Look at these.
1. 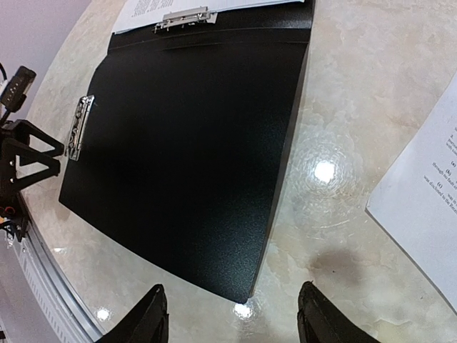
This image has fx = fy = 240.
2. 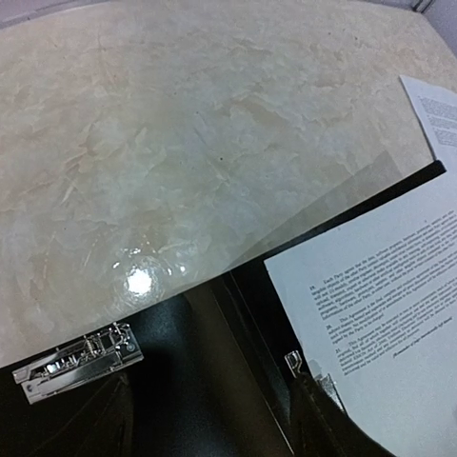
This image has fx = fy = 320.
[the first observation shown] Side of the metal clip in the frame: left.
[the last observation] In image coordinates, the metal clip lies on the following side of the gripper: left.
